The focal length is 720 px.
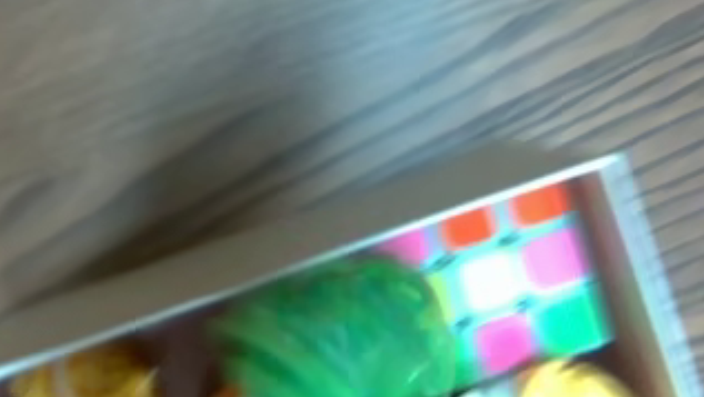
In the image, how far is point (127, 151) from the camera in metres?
0.25

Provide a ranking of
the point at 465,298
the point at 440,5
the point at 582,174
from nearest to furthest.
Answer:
1. the point at 582,174
2. the point at 465,298
3. the point at 440,5

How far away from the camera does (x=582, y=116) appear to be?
0.851ft

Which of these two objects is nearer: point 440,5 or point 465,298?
point 465,298

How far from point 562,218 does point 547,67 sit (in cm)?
7.4

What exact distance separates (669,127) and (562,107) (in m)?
0.04

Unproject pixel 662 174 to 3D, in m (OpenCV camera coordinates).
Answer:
(0.108, -0.009, 0.264)

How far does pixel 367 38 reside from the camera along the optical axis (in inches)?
9.89

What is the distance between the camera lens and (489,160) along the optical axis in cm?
24.0

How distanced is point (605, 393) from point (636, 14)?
0.430 ft

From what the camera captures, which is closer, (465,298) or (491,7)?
(465,298)

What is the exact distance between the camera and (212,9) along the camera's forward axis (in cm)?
24.7

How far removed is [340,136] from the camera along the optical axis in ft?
0.84

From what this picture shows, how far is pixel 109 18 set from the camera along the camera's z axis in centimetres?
24.5

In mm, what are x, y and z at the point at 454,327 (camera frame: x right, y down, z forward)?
(28, 36, 207)

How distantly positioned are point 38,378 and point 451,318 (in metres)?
0.13

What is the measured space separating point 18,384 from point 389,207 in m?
0.13

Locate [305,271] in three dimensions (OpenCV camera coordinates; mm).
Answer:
(-12, 18, 177)

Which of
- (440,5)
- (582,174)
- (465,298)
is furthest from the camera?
(440,5)

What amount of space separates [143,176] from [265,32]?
0.219 ft

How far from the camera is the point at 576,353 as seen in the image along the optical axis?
0.21 meters

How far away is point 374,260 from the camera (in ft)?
0.66
